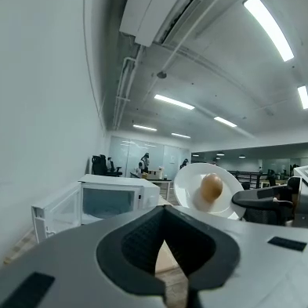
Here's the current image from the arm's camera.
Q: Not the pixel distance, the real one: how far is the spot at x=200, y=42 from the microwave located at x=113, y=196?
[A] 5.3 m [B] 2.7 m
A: [B] 2.7 m
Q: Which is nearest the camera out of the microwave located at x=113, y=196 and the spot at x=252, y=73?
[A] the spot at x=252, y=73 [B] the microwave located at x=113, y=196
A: [B] the microwave located at x=113, y=196
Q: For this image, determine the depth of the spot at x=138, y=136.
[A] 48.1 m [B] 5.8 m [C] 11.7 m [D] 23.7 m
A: [B] 5.8 m
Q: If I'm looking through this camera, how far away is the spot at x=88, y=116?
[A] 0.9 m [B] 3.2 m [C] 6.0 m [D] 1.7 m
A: [D] 1.7 m
